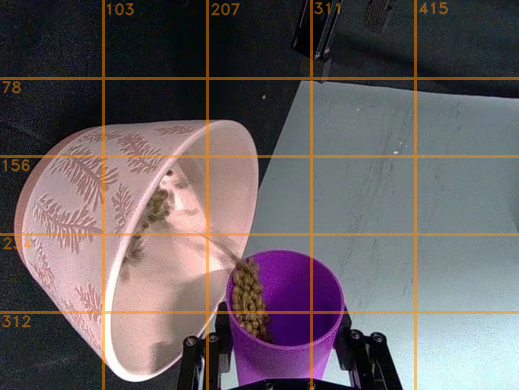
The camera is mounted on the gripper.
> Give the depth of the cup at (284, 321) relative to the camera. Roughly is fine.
17 cm, roughly.
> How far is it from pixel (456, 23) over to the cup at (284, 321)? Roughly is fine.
Best guess: 76 cm.
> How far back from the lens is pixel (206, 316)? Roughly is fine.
Pixel (206, 316) sits about 21 cm away.
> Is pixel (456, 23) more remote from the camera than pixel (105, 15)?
yes
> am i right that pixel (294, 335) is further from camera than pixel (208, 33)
no
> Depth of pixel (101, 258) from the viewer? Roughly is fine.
The depth is 11 cm.
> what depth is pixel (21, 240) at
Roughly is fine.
Roughly 15 cm.
